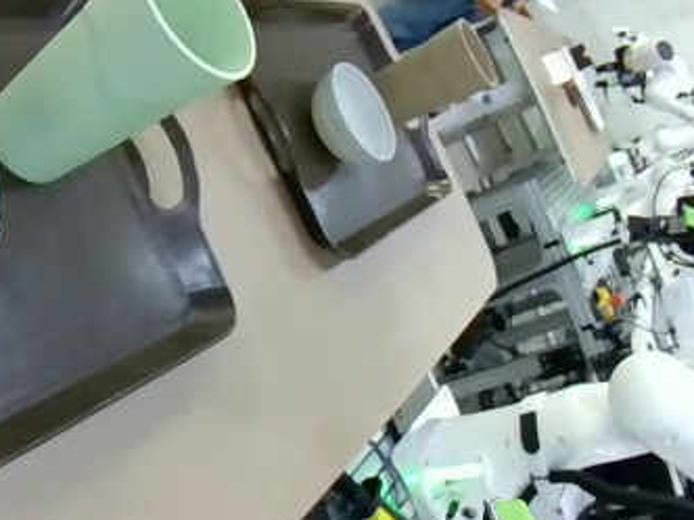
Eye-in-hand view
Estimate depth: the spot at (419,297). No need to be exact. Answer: roughly 111 centimeters
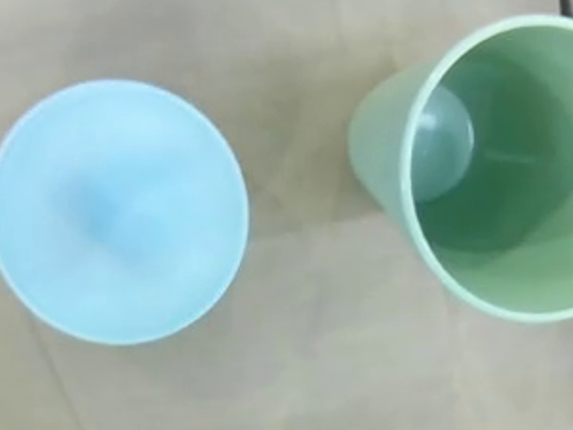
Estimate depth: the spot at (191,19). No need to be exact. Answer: roughly 32 centimeters
